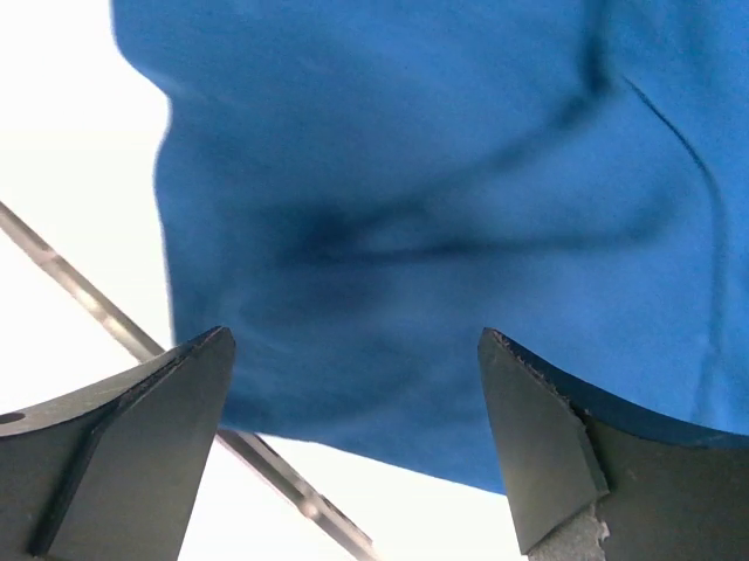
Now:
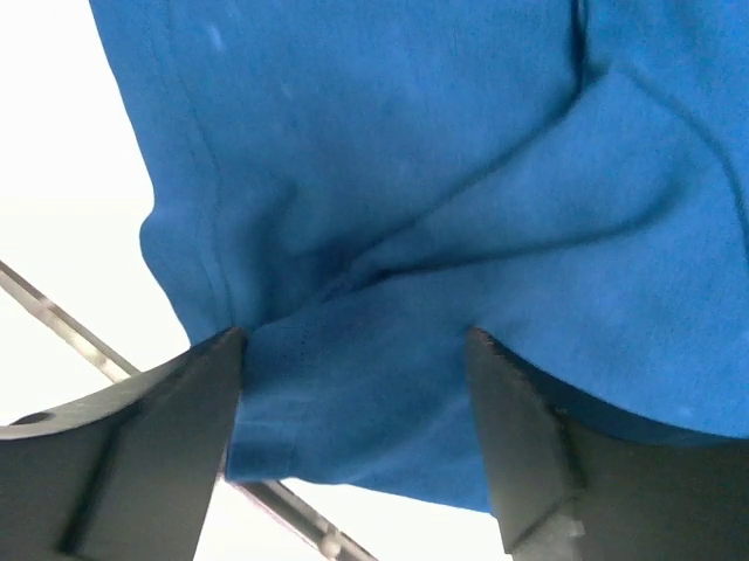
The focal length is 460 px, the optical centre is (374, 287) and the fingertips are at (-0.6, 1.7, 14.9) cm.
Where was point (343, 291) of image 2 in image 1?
[336, 259]
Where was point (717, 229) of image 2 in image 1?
[697, 249]
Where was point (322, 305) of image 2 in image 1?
[315, 272]
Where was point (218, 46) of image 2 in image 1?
[244, 13]
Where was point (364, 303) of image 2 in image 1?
[357, 275]
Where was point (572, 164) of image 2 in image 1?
[573, 170]
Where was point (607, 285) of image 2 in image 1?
[595, 289]
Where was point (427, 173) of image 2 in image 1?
[431, 160]
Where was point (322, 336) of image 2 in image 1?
[315, 303]
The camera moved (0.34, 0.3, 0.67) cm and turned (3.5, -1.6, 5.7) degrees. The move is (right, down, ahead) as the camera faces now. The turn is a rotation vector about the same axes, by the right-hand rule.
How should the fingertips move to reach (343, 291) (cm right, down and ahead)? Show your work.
Match in image 1: (336, 259)
Lens distortion: small
With the camera's turn undone = (336, 259) rotated by (-3.5, 1.6, -5.7) degrees = (348, 290)
Disparity in x = 348 - 343 = 5 px, too small to triangulate
Estimated depth ≈ 15.5 cm
Right of the camera = (x - centre x) · depth / focal length = (343 - 374) · 15.5 / 460 = -1.0 cm
Down from the camera = (y - centre y) · depth / focal length = (291 - 287) · 15.5 / 460 = 0.1 cm
From the fingertips = (right, down, depth) - fingertips = (-1.0, 0.1, 15.5) - (-0.6, 1.7, 14.9) = (-0.4, -1.6, 0.6) cm
Would closing now pinch that exact spot? no
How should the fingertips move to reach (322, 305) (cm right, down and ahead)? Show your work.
Match in image 1: (315, 272)
Lens distortion: small
With the camera's turn undone = (315, 272) rotated by (-3.5, 1.6, -5.7) degrees = (328, 305)
Disparity in x = 328 - 322 = 6 px, too small to triangulate
Estimated depth ≈ 15.5 cm
Right of the camera = (x - centre x) · depth / focal length = (322 - 374) · 15.5 / 460 = -1.8 cm
Down from the camera = (y - centre y) · depth / focal length = (305 - 287) · 15.5 / 460 = 0.6 cm
From the fingertips = (right, down, depth) - fingertips = (-1.8, 0.6, 15.5) - (-0.6, 1.7, 14.9) = (-1.2, -1.1, 0.6) cm
Would closing now pinch that exact spot? maybe
